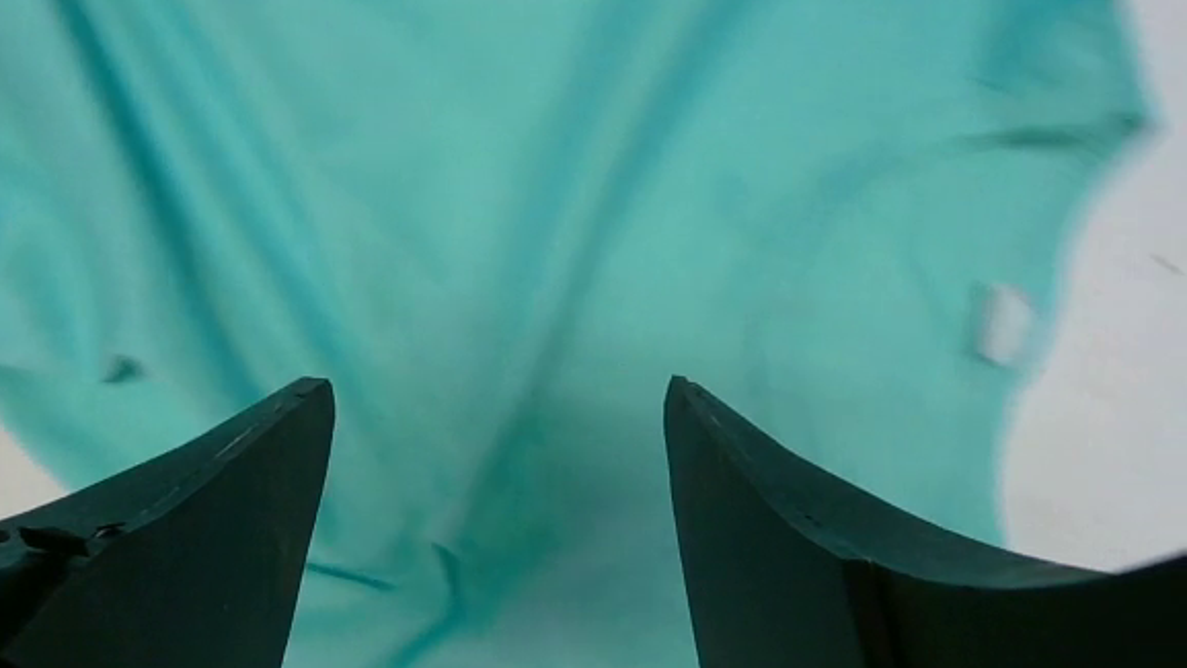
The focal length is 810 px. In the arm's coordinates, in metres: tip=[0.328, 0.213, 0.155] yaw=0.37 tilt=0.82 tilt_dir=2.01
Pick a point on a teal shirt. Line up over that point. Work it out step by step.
Teal shirt: pixel (491, 116)
Spot straight below the gripper: (541, 330)
Offset right in the image ≈ -0.018 m
Offset up in the image ≈ 0.075 m
Image right, in the arm's axes = (cos(yaw), sin(yaw)) = (cos(0.37), sin(0.37)) = (0.932, 0.362)
Image up, in the arm's axes = (-sin(yaw), cos(yaw)) = (-0.362, 0.932)
Move = offset right * image right + offset up * image up = -0.018 * (0.932, 0.362) + 0.075 * (-0.362, 0.932) = (-0.044, 0.063) m
Target = tip + move = (0.328, 0.213) + (-0.044, 0.063) = (0.284, 0.276) m
Distance to move = sqrt((-0.044)^2 + 0.063^2) = 0.077 m
Lined up to begin with (within 0.02 m)? 0.077 >= 0.02, so no
